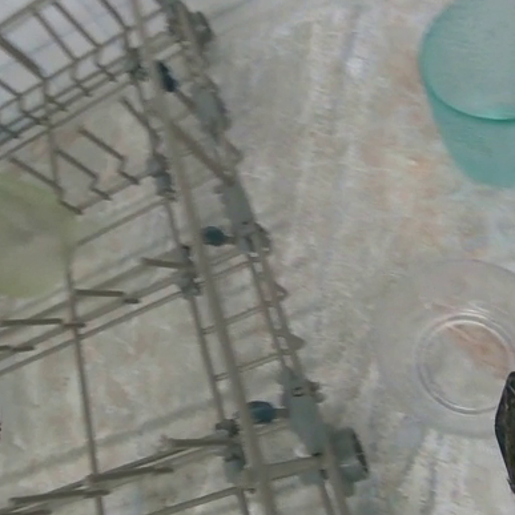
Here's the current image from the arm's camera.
The horizontal offset in the image from the tool tip to the light blue cup at x=511, y=77 is 0.159m right.
In the wrist view, the vertical jog that puts the tool tip in line with the light blue cup at x=511, y=77 is 0.011m up.
